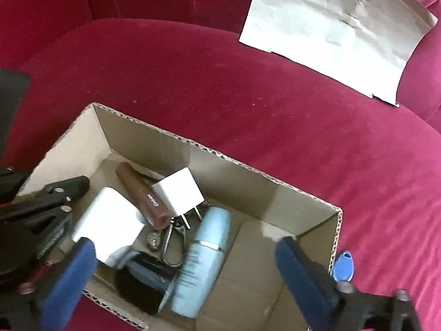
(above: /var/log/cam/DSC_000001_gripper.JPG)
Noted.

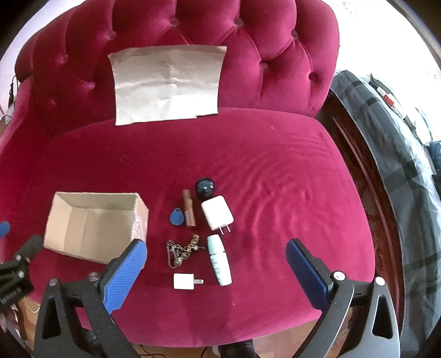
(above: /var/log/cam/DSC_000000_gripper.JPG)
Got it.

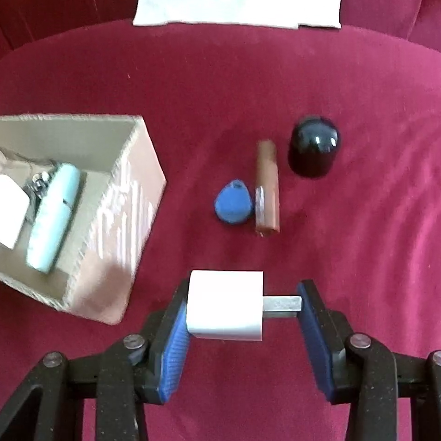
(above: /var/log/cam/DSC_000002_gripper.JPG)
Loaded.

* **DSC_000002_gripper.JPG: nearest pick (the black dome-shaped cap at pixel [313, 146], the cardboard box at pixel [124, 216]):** the cardboard box
